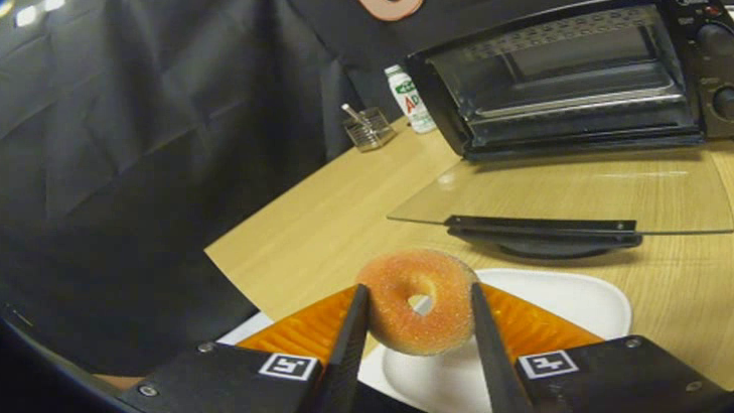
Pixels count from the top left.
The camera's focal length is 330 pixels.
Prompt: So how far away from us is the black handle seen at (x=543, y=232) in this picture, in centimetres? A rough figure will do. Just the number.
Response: 22

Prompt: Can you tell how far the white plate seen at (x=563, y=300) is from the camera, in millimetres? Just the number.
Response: 179

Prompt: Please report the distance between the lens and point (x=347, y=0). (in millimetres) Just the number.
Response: 1008

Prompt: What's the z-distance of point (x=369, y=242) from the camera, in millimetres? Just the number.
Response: 402

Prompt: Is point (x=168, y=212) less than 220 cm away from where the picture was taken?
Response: Yes.

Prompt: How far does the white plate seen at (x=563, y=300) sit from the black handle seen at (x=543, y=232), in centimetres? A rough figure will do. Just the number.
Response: 6

